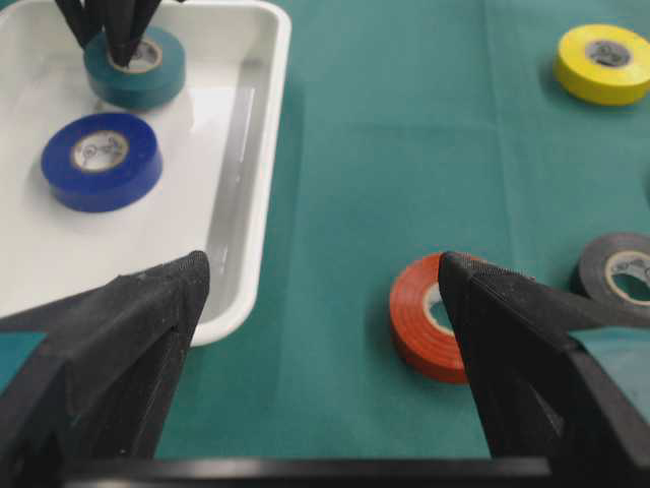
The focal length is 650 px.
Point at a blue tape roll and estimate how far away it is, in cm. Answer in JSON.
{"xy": [100, 163], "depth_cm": 43.4}
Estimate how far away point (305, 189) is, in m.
0.433
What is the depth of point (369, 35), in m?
0.537
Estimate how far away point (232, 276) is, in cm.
37.8
